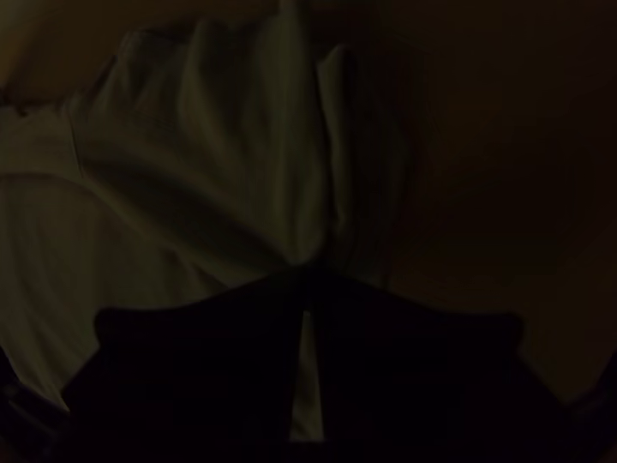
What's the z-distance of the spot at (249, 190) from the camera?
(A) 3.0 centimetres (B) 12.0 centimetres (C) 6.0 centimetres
B
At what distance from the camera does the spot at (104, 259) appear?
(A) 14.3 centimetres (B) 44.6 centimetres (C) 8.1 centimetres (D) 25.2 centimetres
A
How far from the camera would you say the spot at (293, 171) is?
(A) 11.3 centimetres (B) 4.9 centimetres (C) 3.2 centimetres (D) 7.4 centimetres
A
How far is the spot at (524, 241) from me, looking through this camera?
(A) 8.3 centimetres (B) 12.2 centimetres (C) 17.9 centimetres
B
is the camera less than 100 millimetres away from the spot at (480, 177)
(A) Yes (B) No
B
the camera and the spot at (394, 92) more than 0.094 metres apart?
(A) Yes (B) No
A
